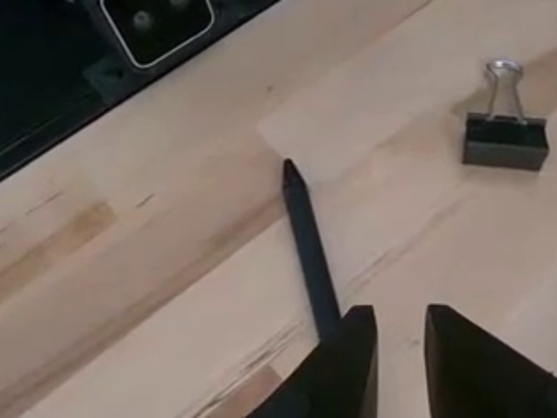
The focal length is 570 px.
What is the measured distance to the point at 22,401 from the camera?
0.713ft

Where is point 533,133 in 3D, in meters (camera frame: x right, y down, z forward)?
(0.102, -0.031, 0.220)

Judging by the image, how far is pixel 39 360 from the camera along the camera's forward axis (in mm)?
223

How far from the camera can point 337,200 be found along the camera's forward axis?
0.234 meters

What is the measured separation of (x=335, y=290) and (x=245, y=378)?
46mm

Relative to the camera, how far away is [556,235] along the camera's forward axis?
21.2 cm

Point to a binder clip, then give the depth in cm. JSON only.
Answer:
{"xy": [505, 133], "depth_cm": 22.3}

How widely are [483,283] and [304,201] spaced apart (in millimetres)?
77

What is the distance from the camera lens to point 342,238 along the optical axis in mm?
226

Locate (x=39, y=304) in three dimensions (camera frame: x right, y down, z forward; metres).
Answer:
(-0.091, 0.037, 0.233)

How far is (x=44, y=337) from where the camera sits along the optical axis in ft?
0.745

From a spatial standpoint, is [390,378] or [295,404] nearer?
[295,404]

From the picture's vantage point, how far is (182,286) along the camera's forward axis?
0.746ft

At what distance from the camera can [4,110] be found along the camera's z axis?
10.95 inches

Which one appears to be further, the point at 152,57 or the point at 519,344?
the point at 152,57

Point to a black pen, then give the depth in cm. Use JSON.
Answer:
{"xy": [309, 263], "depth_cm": 21.8}

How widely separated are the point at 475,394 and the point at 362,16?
235mm
